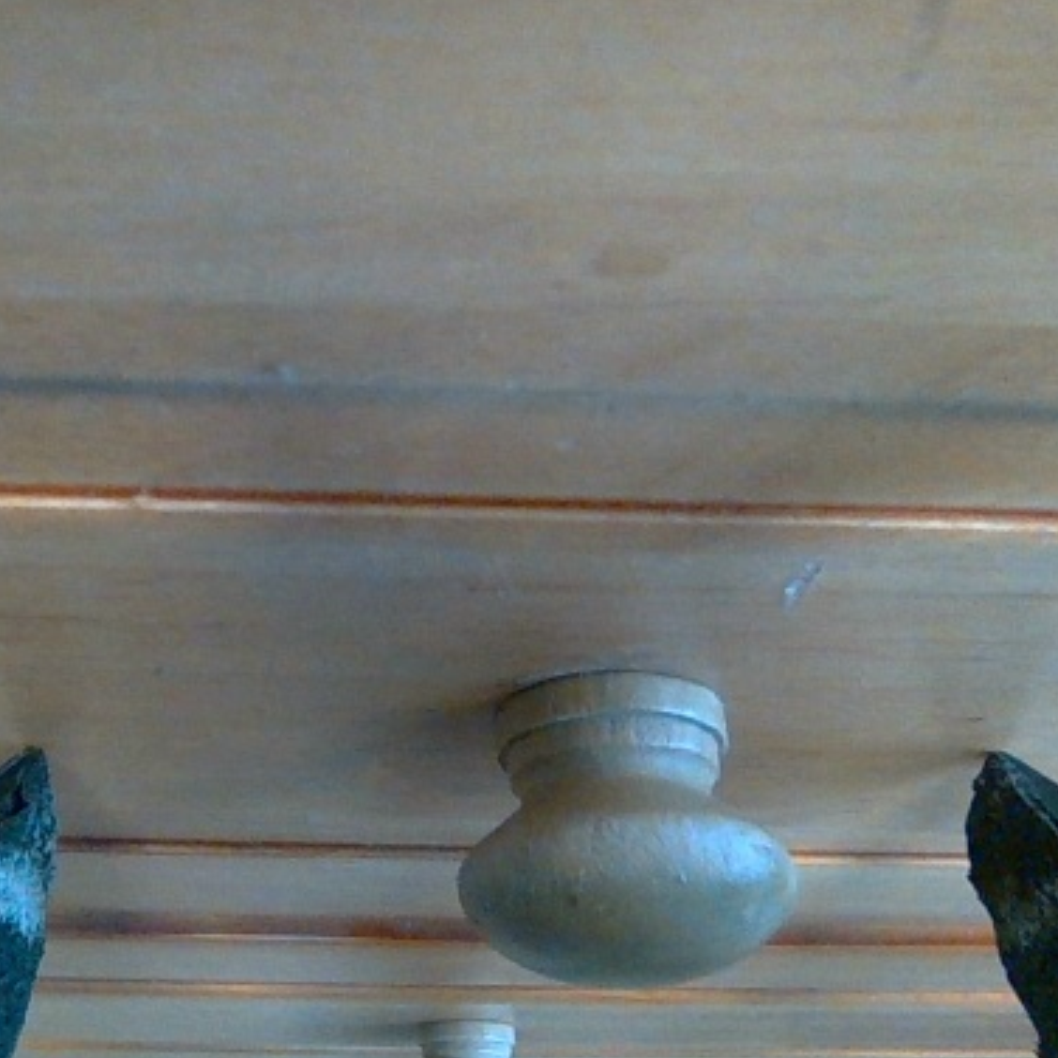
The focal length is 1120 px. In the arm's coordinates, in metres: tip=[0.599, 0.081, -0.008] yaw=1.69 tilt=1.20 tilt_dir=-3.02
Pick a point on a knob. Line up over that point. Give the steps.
Knob: pixel (626, 825)
Where the gripper would land: (488, 774)
Error right in the image ≈ 0.007 m
Error up in the image ≈ -0.014 m
Image right, in the arm's axes = (cos(yaw), sin(yaw)) = (cos(1.69), sin(1.69)) = (-0.119, 0.993)
Image up, in the arm's axes = (-sin(yaw), cos(yaw)) = (-0.993, -0.119)
Move = error right × image right + error up × image up = 0.007 × (-0.119, 0.993) + (-0.014) × (-0.993, -0.119) = (0.013, 0.009) m
Target = tip + move = (0.599, 0.081) + (0.013, 0.009) = (0.612, 0.090) m
Length of the move = √(0.013² + 0.009²) = 0.016 m
Lined up before the move (within 0.02 m)? 0.016 < 0.02, so yes
